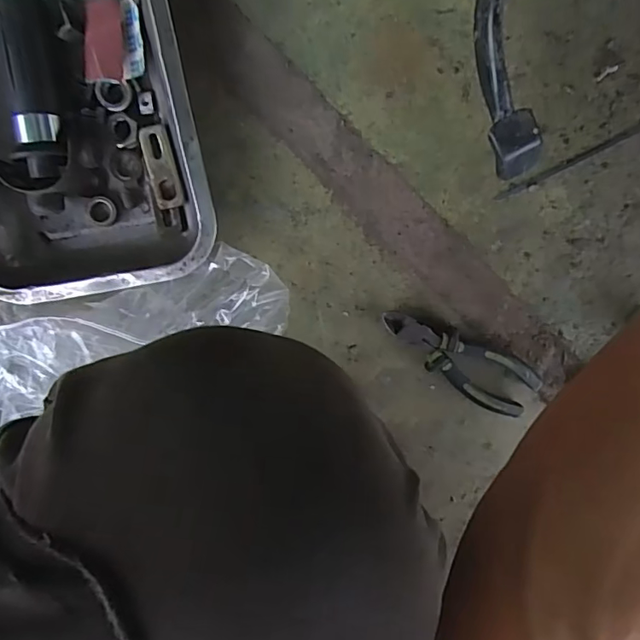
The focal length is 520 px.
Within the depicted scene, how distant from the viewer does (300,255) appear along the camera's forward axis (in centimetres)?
43.5

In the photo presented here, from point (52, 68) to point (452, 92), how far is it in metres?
0.299

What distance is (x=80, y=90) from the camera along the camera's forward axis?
0.384 metres

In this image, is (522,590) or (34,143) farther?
(34,143)

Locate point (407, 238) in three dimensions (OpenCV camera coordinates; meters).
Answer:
(0.074, -0.069, 0.437)

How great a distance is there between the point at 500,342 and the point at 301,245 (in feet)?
0.638

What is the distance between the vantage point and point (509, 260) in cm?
45.0

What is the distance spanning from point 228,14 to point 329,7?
0.257 ft

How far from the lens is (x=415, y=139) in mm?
422

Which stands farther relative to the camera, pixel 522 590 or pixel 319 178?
pixel 319 178

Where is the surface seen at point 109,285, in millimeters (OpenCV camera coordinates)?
(-156, -26, 387)

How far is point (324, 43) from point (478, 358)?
11.24 inches

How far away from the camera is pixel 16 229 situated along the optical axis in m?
0.408

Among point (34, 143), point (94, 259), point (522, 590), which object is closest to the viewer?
point (522, 590)

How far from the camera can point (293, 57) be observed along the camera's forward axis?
0.407m

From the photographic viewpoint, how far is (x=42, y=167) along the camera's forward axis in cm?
38.0

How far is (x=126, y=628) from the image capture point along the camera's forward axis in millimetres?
88

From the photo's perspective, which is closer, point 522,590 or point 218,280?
point 522,590

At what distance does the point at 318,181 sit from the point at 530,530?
313 mm

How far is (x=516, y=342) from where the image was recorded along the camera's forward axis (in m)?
0.459

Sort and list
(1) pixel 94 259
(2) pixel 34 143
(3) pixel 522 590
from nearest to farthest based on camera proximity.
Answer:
(3) pixel 522 590, (2) pixel 34 143, (1) pixel 94 259

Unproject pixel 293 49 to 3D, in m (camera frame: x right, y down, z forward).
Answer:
(-0.020, -0.213, 0.406)

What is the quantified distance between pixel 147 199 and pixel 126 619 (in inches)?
14.69
